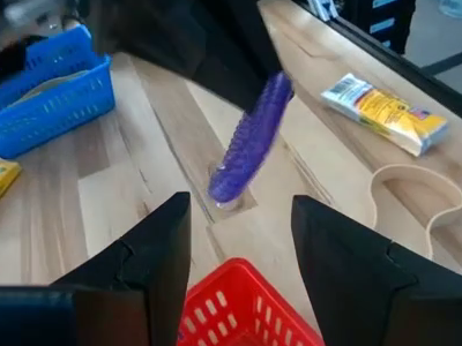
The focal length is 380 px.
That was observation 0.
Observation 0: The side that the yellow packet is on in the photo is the right.
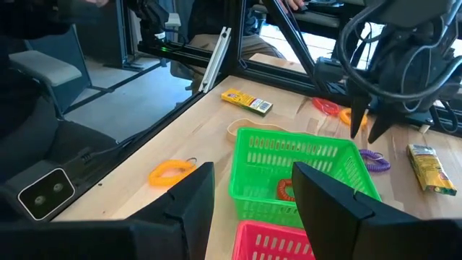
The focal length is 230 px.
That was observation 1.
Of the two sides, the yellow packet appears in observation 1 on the right.
